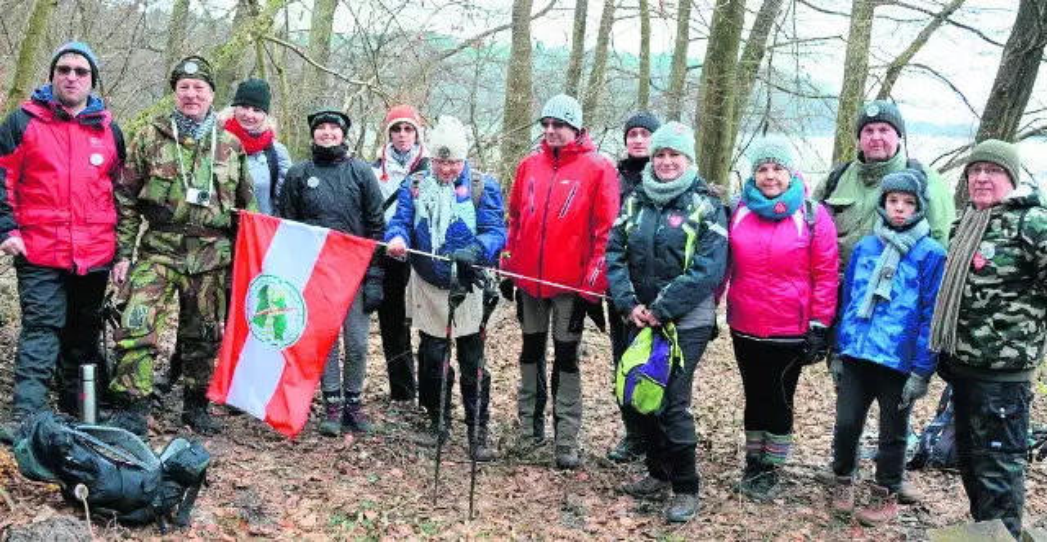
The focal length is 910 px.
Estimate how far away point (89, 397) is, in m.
5.15
